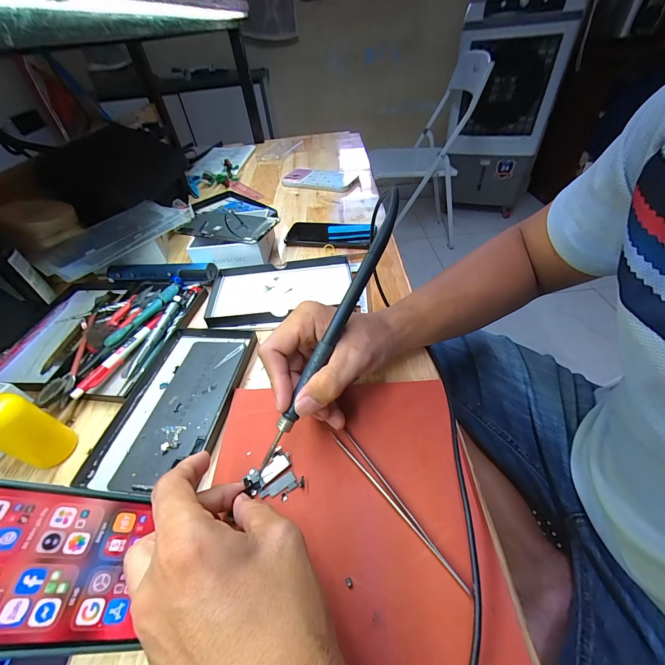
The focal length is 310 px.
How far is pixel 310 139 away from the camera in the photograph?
2.741 feet

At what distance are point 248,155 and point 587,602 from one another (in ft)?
3.226

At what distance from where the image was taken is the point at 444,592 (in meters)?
0.180

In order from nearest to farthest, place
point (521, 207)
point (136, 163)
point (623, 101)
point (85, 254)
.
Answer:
point (85, 254), point (136, 163), point (623, 101), point (521, 207)

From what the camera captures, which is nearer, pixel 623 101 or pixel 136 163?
pixel 136 163

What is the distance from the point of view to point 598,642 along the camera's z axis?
278 mm

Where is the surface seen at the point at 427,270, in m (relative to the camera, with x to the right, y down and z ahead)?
(0.565, -0.370, 1.817)

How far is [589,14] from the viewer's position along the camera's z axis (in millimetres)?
1128

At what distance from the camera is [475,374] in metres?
0.454

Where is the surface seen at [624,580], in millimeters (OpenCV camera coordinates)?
(277, 235, 291)

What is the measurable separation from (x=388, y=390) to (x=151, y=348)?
0.852 ft

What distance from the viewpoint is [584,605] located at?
30.0 cm

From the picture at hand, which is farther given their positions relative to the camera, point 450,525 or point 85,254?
point 85,254

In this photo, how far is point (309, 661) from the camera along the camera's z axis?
0.387 feet

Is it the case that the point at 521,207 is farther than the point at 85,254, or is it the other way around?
the point at 521,207

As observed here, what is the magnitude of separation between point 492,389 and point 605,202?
0.272 m

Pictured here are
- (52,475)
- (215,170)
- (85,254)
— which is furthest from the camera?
(215,170)

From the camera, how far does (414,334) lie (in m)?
0.280

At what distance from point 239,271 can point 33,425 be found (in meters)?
0.260

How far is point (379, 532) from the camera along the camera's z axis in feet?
0.674

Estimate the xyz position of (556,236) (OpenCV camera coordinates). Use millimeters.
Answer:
(218, -93, 298)

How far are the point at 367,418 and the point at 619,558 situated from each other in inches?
10.60

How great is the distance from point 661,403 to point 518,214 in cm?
186.8
